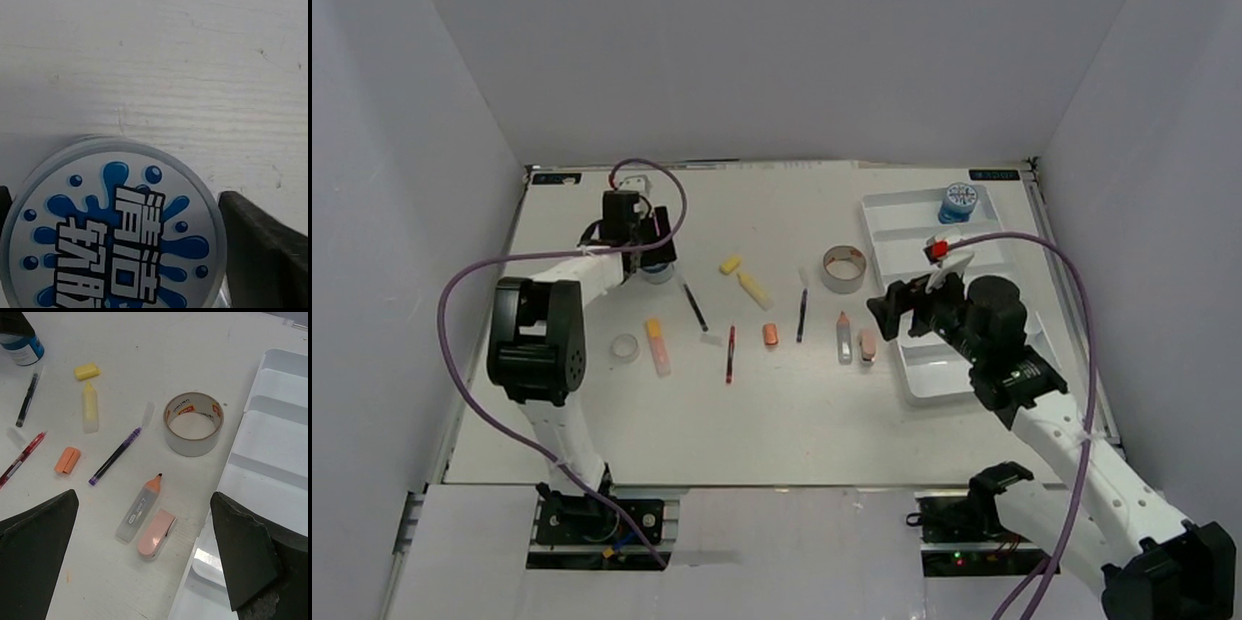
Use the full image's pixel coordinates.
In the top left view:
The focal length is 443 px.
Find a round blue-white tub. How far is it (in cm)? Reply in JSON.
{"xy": [109, 253], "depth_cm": 12.1}
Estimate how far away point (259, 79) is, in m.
0.196
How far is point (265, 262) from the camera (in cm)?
9.8
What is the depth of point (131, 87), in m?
0.189
